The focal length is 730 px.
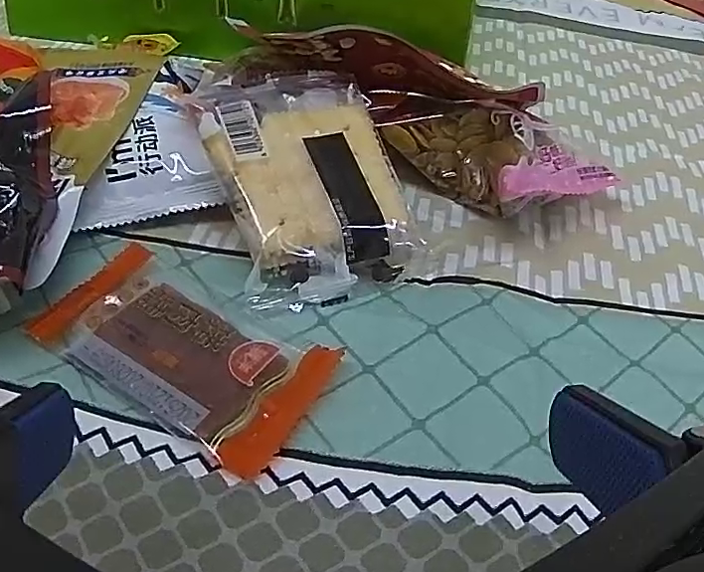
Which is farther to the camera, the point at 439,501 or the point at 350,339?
the point at 350,339

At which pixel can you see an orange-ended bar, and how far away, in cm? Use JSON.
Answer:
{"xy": [186, 355], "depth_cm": 22.2}

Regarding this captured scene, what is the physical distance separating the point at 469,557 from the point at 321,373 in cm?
7.1

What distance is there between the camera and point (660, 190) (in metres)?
0.321

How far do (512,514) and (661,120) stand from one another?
0.872 ft

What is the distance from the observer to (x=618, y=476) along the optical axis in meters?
0.107

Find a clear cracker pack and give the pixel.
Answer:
[315, 186]

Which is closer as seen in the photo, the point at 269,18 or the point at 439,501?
the point at 439,501

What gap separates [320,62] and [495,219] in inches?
3.72

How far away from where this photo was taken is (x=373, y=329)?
246 mm

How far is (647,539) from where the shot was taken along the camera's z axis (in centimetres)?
6.9

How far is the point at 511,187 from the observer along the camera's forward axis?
0.860 ft

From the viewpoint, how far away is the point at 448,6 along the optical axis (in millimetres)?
339

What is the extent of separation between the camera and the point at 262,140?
0.844 feet

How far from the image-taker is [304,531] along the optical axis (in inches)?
7.47

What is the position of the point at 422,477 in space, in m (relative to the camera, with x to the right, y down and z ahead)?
(0.020, 0.054, 0.205)

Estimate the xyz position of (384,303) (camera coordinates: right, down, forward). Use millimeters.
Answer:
(11, 6, 256)

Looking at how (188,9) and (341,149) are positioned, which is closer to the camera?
(341,149)

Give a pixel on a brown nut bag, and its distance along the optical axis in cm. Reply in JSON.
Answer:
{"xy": [454, 126], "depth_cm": 28.8}

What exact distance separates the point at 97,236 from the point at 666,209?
0.242m
